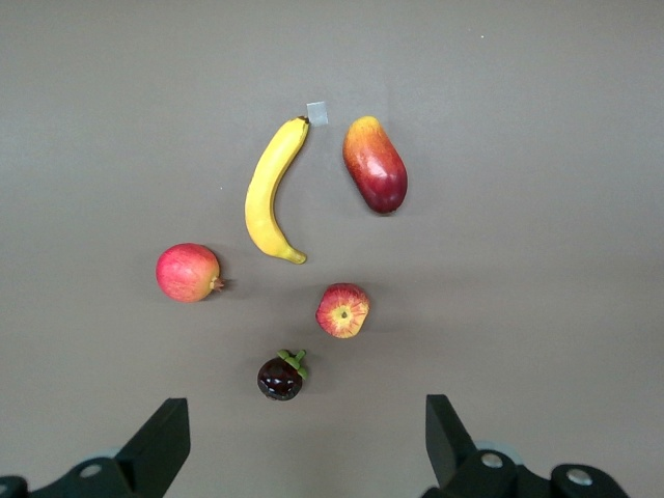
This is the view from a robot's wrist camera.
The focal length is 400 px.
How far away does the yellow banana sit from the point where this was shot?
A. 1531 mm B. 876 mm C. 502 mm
C.

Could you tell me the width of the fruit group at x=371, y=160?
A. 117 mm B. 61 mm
B.

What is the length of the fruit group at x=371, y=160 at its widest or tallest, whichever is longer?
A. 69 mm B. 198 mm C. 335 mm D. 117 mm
D.

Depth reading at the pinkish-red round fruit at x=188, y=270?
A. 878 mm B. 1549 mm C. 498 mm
C.

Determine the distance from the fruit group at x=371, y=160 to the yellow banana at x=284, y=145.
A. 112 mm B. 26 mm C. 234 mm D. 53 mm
A.

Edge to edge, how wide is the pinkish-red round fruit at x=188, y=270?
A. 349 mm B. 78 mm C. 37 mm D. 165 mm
B.

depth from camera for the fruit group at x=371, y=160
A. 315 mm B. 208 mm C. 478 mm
C.

